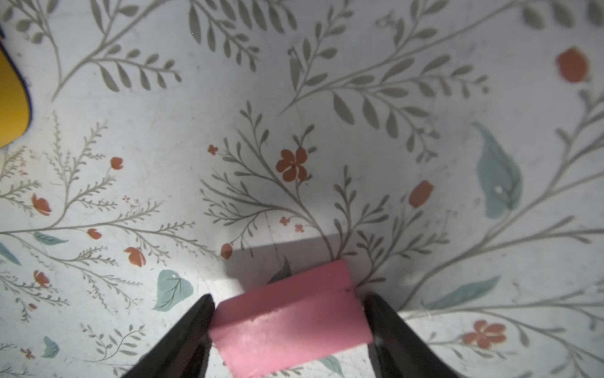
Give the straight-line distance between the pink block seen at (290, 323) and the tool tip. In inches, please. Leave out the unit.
0.5
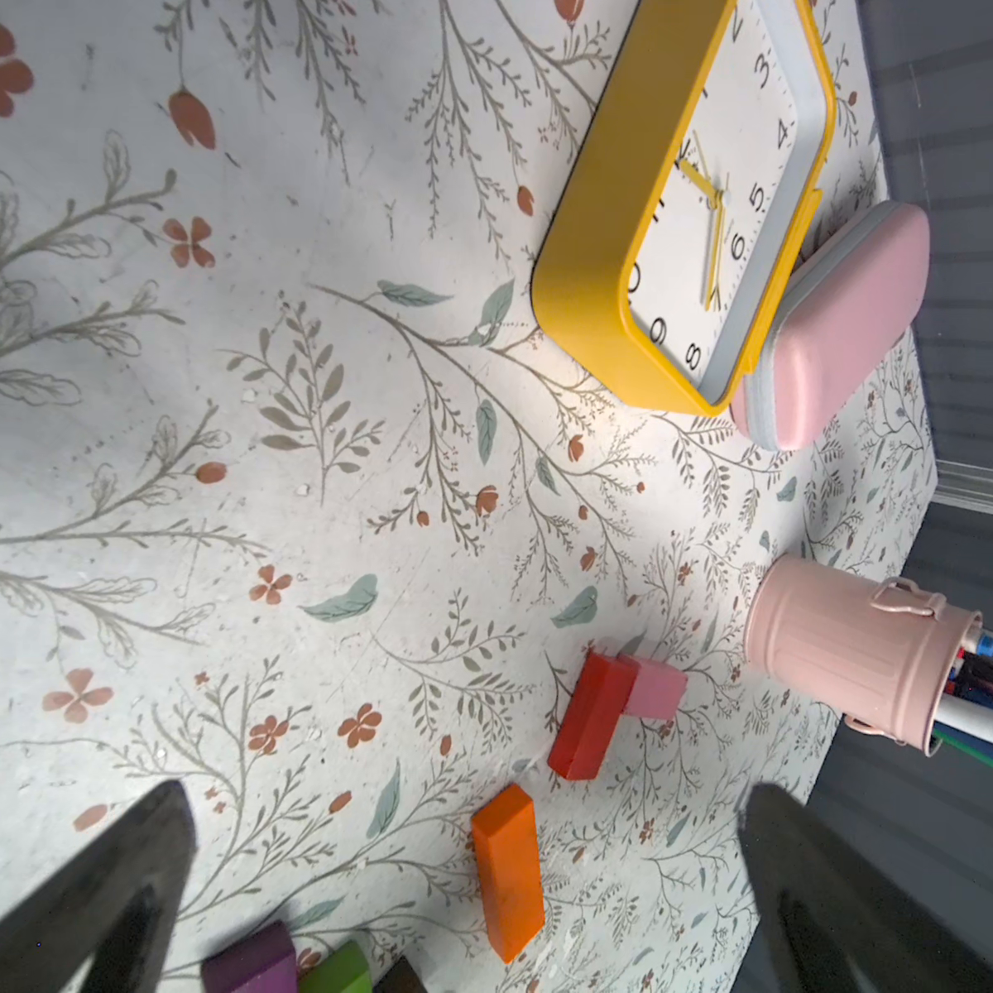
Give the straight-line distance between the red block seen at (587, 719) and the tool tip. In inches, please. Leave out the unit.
8.0
